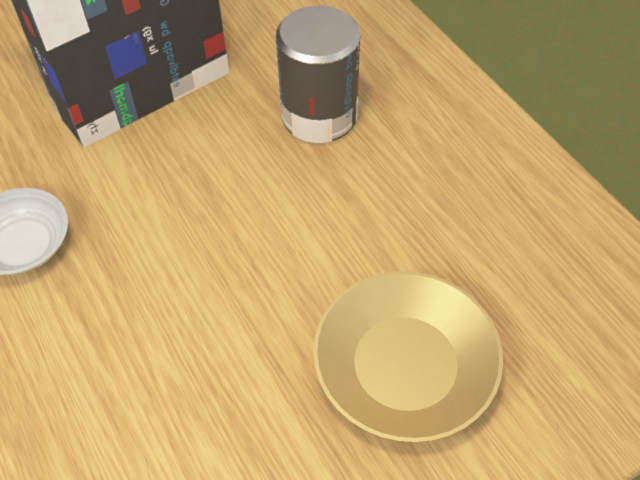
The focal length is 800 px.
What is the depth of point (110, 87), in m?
0.73
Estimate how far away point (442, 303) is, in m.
0.65
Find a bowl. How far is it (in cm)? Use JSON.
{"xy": [29, 229], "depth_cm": 70.7}
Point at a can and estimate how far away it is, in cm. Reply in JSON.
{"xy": [318, 73], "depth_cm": 68.7}
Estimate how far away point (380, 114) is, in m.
0.79
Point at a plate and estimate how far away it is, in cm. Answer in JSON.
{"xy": [408, 356], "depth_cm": 63.3}
